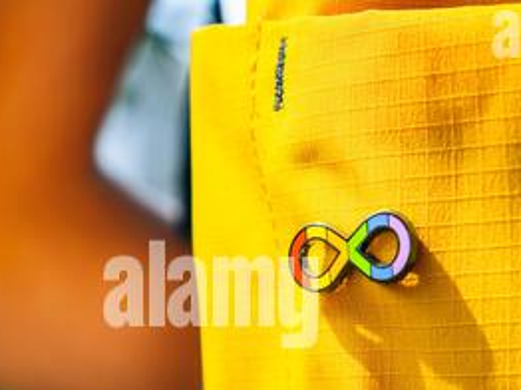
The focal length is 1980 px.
### Is the rainbow infinity pin @ x=352, y=253 or is the spot at x=4, y=28 the farther one from the camera?
the spot at x=4, y=28

### What distance separates the spot at x=472, y=323 from the camera?
16.9 in

### is the spot at x=323, y=255 nearer to camera compared to the spot at x=168, y=14
(Y/N)
Y

